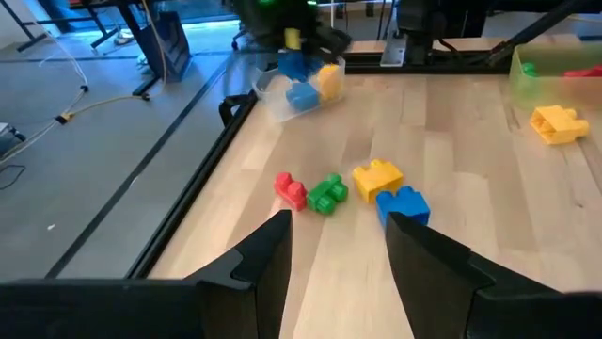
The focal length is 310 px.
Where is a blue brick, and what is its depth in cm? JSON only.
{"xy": [406, 202], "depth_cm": 43.5}
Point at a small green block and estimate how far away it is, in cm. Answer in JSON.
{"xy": [329, 193], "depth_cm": 48.5}
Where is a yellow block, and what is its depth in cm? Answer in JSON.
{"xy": [379, 177], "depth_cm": 47.3}
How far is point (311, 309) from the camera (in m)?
0.386
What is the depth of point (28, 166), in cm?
221.0
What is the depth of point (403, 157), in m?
0.538
